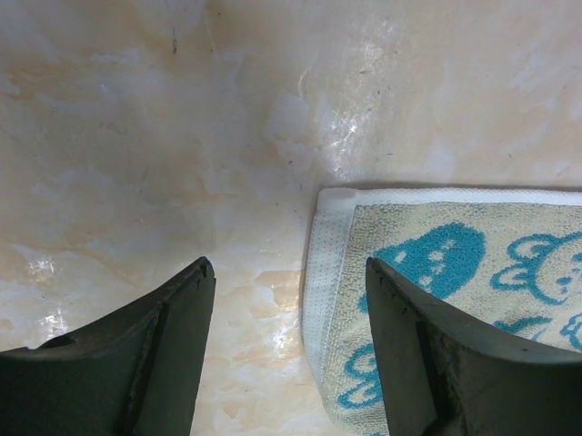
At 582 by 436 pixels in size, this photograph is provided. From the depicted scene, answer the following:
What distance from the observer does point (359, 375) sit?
19.8 cm

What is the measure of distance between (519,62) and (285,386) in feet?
0.630

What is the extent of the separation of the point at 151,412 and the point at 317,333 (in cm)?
12.1

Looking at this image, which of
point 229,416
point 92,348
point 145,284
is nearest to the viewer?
point 92,348

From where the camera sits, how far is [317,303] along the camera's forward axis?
185 millimetres

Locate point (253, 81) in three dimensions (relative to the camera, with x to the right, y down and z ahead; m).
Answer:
(-0.012, -0.042, 0.120)

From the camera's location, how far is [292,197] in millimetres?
148

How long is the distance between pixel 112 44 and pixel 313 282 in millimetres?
119

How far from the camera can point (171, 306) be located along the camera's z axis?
97 mm

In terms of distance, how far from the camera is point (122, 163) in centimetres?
12.7

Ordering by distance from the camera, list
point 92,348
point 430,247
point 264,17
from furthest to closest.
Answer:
point 430,247, point 264,17, point 92,348

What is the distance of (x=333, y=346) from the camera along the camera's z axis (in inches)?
7.55

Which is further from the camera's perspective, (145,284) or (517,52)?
(145,284)

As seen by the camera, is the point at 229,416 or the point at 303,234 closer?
the point at 303,234

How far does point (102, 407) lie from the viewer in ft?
0.198

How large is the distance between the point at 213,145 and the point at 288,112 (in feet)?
0.089

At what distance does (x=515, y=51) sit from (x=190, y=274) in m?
0.131

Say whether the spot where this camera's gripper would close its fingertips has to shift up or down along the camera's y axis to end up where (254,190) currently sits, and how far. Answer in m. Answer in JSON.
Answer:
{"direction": "up", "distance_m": 0.029}

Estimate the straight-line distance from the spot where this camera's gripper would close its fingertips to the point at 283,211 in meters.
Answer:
0.022

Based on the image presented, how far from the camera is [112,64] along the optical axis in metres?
0.109

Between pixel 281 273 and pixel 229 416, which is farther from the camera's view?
pixel 229 416

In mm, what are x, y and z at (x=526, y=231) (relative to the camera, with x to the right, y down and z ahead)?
(112, 6, 186)

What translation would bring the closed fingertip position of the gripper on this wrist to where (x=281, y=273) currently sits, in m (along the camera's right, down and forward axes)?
(-0.004, 0.005, 0.021)

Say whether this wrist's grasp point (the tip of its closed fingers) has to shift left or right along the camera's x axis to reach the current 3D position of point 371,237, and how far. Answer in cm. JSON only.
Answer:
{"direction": "right", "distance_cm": 3.5}

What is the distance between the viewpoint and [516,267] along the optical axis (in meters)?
0.201

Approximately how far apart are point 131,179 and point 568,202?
0.188m

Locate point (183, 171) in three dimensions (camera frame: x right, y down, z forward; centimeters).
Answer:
(-3.6, -1.6, 13.2)
